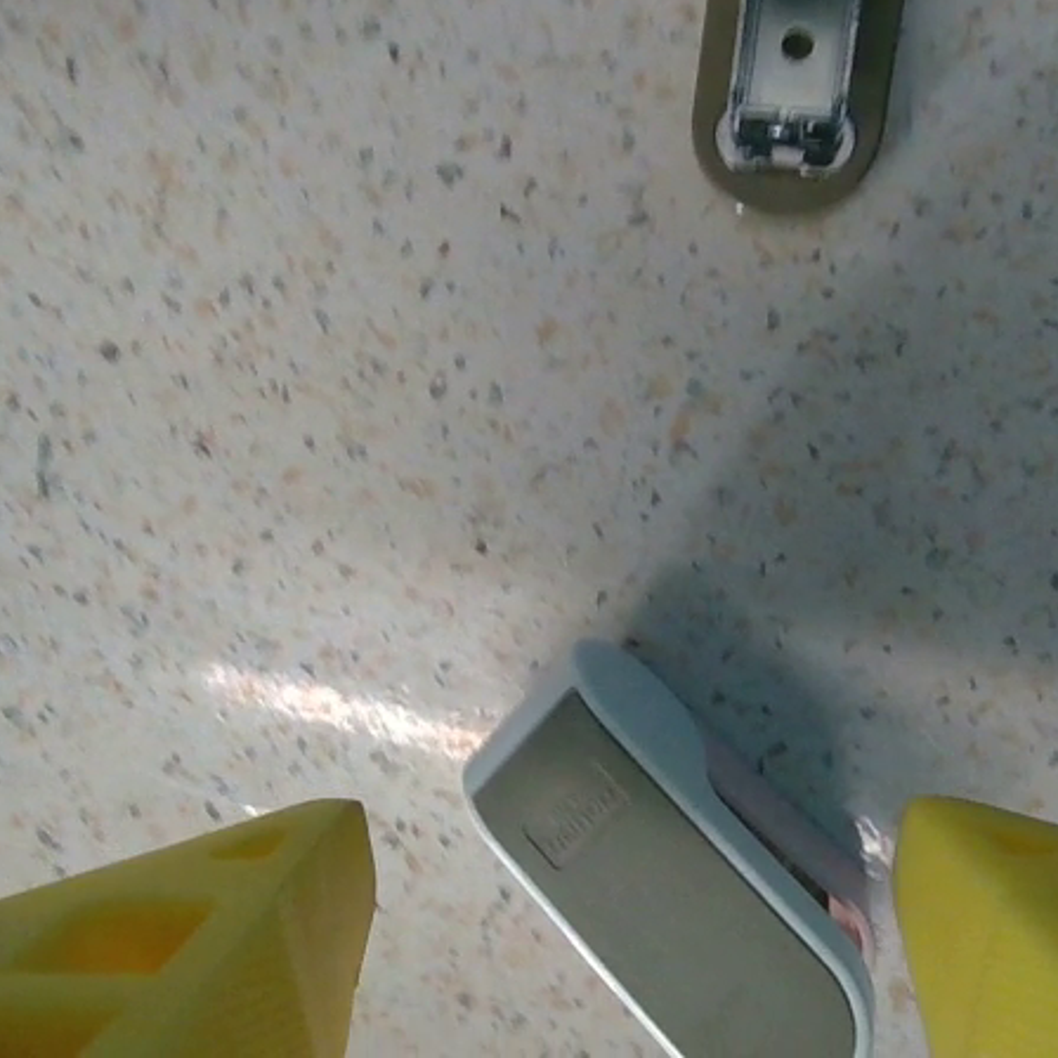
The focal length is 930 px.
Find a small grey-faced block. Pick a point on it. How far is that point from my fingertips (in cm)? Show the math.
Where the fingertips would meet: at (631, 844), depth ~ 9.3 cm
Small grey-faced block: at (662, 870), depth ~ 12.2 cm
Forward = object depth - fingertip depth = 12.2 - 9.3 = 2.9 cm
Right of the fingertips ~ 0.5 cm
Down from the fingertips ~ 1.4 cm
Distance = sqrt(forward**2 + right**2 + down**2) = sqrt(2.9**2 + 0.5**2 + 1.4**2) = 3.3 cm
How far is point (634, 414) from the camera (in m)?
0.148
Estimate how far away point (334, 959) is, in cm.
8.3
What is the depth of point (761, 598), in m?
0.149
